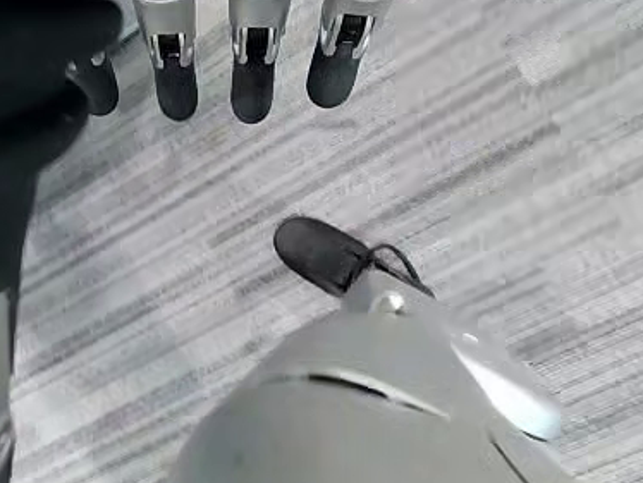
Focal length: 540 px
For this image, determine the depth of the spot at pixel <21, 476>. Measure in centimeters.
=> about 63.2 cm
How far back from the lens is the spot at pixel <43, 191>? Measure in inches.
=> about 25.2 in
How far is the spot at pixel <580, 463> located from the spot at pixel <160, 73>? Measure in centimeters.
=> about 63.9 cm
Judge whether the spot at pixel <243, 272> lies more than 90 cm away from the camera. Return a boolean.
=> false
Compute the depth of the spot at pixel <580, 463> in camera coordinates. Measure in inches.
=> about 25.1 in
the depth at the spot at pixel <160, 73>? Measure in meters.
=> about 0.160 m
